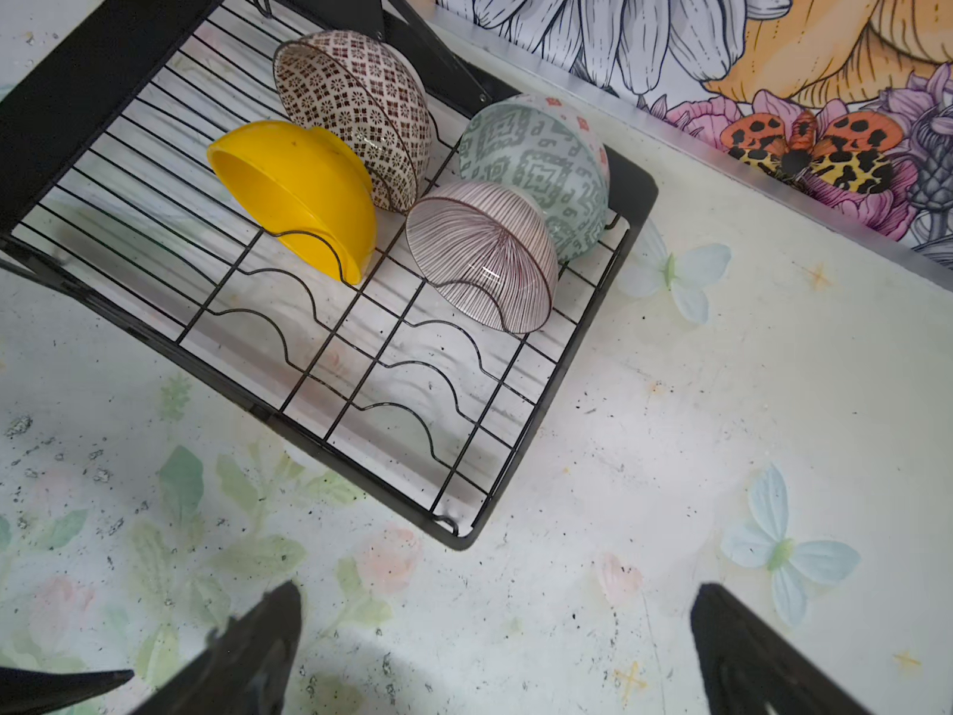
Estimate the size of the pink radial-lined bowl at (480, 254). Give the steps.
True span ≈ 11.5 cm
Opposite edges: (458, 181), (513, 333)
Span in pixels = sqrt((513 - 458)^2 + (333 - 181)^2) = 162 px
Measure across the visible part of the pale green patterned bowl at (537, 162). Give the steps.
True span ≈ 10.6 cm
Opposite edges: (480, 111), (606, 218)
Span in pixels = sqrt((606 - 480)^2 + (218 - 111)^2) = 165 px
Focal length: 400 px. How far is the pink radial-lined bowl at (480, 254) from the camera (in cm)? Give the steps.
Distance from the camera = focal length * true span / span in pixels = 400 * 11.5 / 162 = 28.4 cm
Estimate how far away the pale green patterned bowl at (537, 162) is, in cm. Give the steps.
Distance from the camera = focal length * true span / span in pixels = 400 * 10.6 / 165 = 25.7 cm
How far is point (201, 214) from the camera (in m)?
0.330
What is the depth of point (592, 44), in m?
0.381
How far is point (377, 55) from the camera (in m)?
0.245
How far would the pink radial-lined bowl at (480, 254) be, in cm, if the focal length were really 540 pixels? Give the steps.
Distance from the camera = focal length * true span / span in pixels = 540 * 11.5 / 162 = 38.3 cm
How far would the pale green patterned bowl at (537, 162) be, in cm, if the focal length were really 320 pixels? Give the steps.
Distance from the camera = focal length * true span / span in pixels = 320 * 10.6 / 165 = 20.6 cm
